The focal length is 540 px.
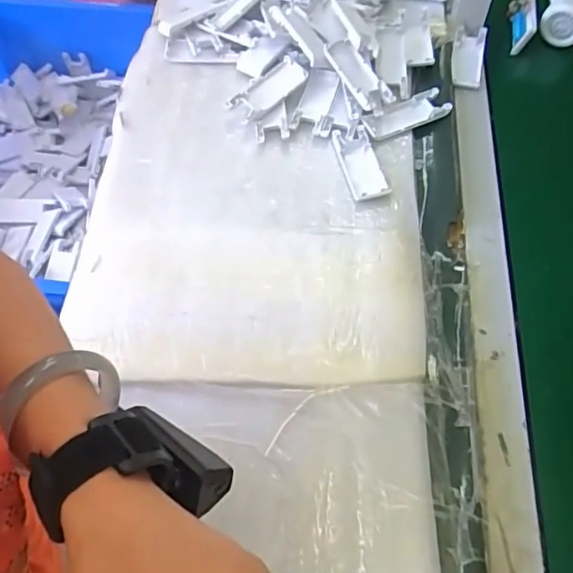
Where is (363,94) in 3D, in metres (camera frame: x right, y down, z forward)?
(0.092, -0.228, 0.641)

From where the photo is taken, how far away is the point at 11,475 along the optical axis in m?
0.239

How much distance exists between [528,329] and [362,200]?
471 millimetres

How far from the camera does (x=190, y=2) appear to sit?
757 millimetres

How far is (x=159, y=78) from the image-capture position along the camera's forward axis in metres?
0.701

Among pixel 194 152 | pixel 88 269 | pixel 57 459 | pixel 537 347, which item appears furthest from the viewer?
pixel 537 347

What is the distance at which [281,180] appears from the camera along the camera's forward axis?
0.606 metres

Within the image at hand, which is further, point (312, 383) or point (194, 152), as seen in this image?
point (194, 152)

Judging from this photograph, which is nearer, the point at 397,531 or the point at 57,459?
the point at 57,459

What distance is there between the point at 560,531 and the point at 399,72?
0.746m

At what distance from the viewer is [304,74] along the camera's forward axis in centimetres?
67.2

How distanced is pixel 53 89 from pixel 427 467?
924mm

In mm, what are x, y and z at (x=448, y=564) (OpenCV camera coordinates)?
(129, 220, 427)

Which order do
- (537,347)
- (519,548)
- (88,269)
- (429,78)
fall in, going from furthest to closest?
(537,347), (429,78), (88,269), (519,548)

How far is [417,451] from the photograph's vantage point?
0.469 metres

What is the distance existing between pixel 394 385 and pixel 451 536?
130mm

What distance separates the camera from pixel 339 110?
2.124 ft

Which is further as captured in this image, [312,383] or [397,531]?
[312,383]

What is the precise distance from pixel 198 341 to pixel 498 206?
1.149ft

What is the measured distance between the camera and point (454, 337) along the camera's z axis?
20.52 inches

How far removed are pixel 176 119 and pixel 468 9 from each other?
1.377 feet

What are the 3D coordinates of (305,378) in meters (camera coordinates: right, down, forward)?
(0.017, 0.085, 0.497)

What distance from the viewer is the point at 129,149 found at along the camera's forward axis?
0.633 meters
